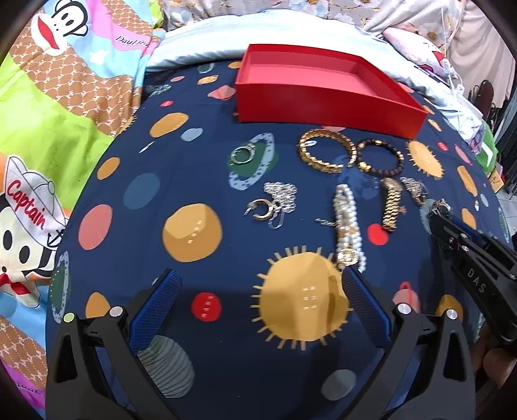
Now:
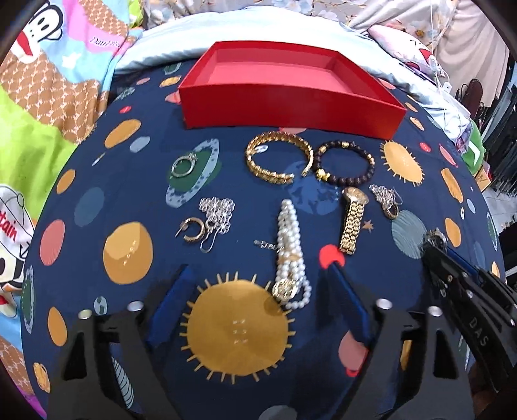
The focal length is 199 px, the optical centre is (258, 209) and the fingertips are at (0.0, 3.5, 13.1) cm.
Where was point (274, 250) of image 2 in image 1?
[333, 226]
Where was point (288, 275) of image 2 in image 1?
[348, 246]
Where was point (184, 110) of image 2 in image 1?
[238, 105]
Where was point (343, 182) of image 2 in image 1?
[381, 173]
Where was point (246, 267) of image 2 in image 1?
[310, 241]
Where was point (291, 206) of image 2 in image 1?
[347, 189]
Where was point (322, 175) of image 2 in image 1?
[363, 167]
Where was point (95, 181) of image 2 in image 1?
[146, 167]
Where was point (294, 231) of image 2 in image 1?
[352, 209]
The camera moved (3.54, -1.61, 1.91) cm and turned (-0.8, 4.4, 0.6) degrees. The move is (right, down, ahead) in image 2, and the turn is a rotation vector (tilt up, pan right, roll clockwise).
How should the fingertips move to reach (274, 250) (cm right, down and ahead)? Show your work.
Match in image 1: (333, 226)
Lens distortion: too large to triangulate
Depth by eye: about 12.9 cm
Right of the camera = (x - centre x) * depth / focal length = (274 - 258) * 12.9 / 199 = 1.0 cm
Down from the camera = (y - centre y) * depth / focal length = (250 - 209) * 12.9 / 199 = 2.7 cm
From the fingertips = (right, down, depth) - fingertips = (1.0, 2.7, 12.9) - (0.0, 3.5, 13.1) = (1.0, -0.8, -0.2) cm
Between the fingers? yes
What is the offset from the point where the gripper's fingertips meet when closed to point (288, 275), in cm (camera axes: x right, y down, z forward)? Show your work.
Match in image 1: (348, 246)
Lens distortion: too large to triangulate
Depth by eye: about 11.3 cm
Right of the camera: about 1.8 cm
Down from the camera: about 3.9 cm
From the fingertips = (right, down, depth) - fingertips = (1.8, 3.9, 11.3) - (0.0, 3.5, 13.1) = (1.8, 0.4, -1.8) cm
Between the fingers? yes
